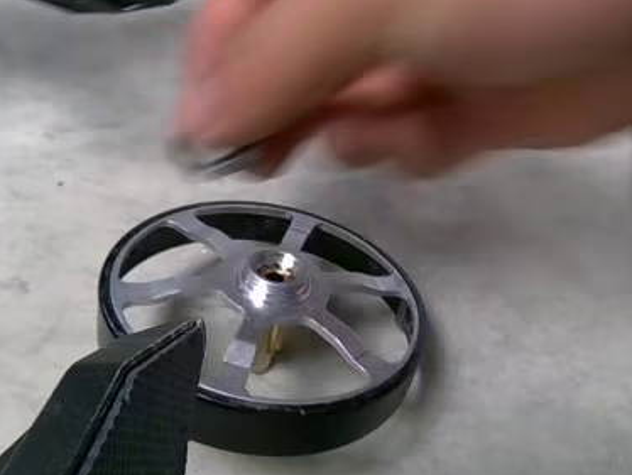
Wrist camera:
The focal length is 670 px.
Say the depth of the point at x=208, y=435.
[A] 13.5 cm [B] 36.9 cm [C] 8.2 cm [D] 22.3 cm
A
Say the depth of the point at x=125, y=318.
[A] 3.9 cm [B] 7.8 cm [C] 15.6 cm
C
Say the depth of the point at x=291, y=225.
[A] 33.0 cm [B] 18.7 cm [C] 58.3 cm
B
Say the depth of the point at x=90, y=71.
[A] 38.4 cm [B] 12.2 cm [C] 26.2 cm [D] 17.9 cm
C
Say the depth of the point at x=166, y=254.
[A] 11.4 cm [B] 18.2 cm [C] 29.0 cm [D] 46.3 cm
B
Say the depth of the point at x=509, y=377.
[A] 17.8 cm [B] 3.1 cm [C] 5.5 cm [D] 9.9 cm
A
